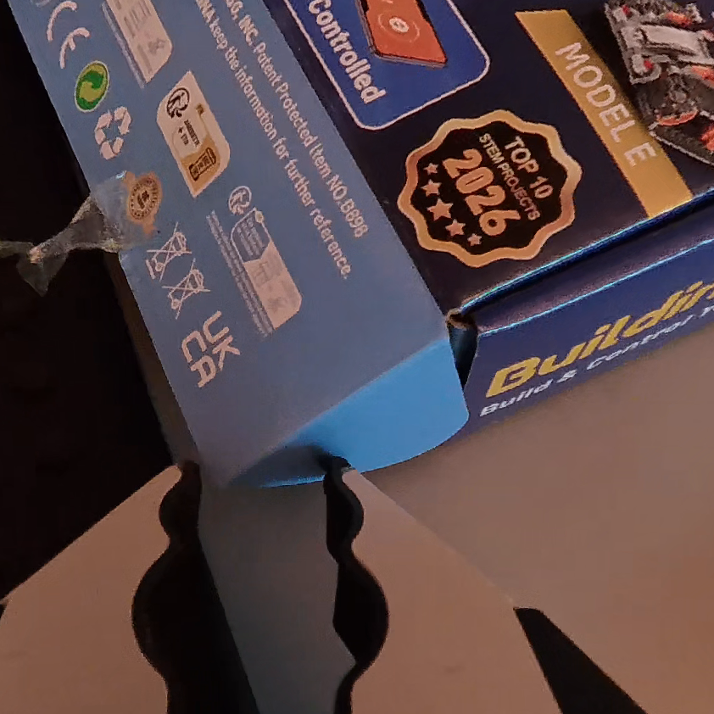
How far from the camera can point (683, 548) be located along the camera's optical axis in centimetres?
16.8

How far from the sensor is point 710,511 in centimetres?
17.2

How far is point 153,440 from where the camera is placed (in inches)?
6.84

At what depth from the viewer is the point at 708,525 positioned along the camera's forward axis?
0.561 feet

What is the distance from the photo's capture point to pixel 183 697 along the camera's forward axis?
0.14 metres

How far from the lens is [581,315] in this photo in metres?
0.14

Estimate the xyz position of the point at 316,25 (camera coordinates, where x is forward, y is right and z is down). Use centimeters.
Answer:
(15.5, -1.0, -6.0)

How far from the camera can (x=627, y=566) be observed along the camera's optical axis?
0.546 feet

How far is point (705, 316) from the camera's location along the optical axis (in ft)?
0.60

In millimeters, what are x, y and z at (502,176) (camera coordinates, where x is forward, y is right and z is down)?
(138, 24, -28)

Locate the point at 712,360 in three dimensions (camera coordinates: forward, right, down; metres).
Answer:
(0.191, 0.087, 0.006)

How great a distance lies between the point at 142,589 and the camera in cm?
8.7
